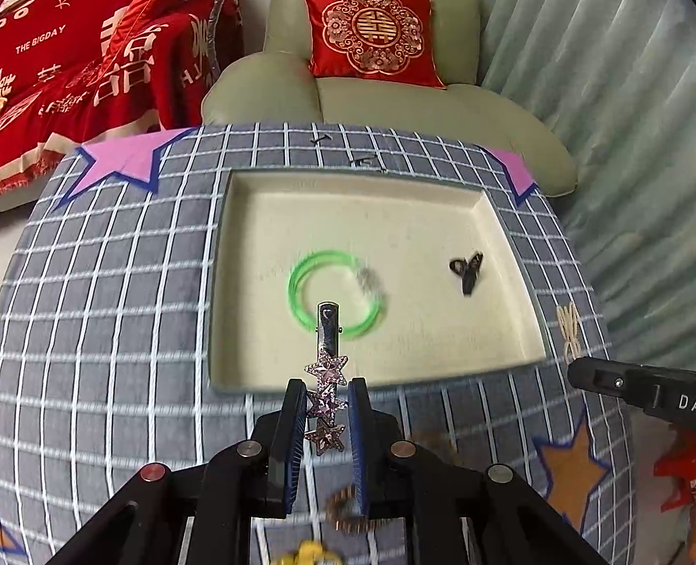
Query: Can you see a star hair clip? (yes/no)
Result: Yes
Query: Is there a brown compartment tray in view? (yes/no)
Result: No
Query: Check whether the camera can see a green armchair. (yes/no)
Result: Yes
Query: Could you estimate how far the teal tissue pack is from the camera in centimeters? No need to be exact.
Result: The camera can't see the teal tissue pack from here.
Query: Locate a cream tray and estimate the distance from the camera (centimeters).
Result: (508, 362), 27 centimeters
Query: Guess how far the point at (580, 429) is from the lens. [centimeters] No need to be exact.
Result: 25 centimeters
Query: distance camera the point at (283, 503)
[centimeters] No need to be exact.
Result: 6 centimeters
